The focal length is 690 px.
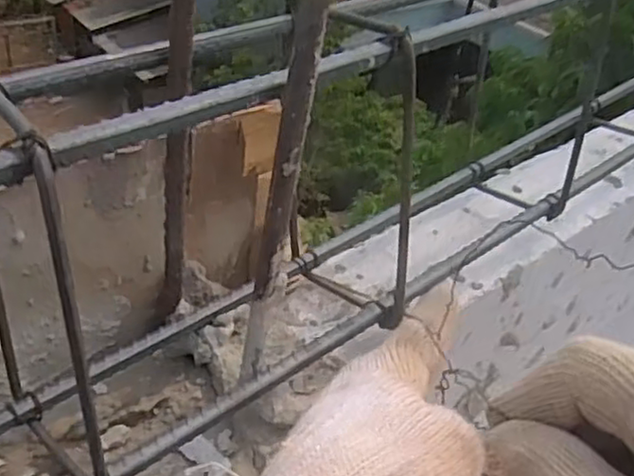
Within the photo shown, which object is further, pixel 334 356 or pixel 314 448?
pixel 334 356

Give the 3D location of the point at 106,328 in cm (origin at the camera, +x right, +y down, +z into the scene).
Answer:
(-10.4, 4.5, 33.3)

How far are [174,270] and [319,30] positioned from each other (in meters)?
0.145

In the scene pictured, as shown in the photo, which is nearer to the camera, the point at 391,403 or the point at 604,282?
the point at 391,403

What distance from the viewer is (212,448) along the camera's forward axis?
0.986 feet

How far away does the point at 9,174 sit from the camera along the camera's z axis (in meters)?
0.172

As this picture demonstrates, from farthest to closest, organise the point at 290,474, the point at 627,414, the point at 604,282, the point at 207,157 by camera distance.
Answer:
the point at 604,282, the point at 207,157, the point at 627,414, the point at 290,474

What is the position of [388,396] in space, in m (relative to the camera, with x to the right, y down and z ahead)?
(0.026, 0.058, 0.252)

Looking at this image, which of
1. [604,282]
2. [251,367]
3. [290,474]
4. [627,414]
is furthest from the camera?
[604,282]

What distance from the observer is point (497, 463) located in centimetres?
26.3

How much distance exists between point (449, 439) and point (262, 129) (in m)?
0.172

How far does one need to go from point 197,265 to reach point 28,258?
8.5cm

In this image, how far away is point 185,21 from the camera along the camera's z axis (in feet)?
0.784

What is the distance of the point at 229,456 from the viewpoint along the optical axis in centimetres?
30.2

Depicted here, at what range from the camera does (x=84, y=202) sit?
0.938ft

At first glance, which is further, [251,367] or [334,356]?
[334,356]

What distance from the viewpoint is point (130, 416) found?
0.310 meters

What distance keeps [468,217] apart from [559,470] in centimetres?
22.7

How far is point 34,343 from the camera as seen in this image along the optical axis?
1.010 feet

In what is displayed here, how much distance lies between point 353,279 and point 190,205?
109mm

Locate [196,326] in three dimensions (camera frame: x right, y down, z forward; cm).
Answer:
(-5.7, 4.2, 32.4)

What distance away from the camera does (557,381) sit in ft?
0.839

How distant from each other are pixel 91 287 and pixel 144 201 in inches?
1.92
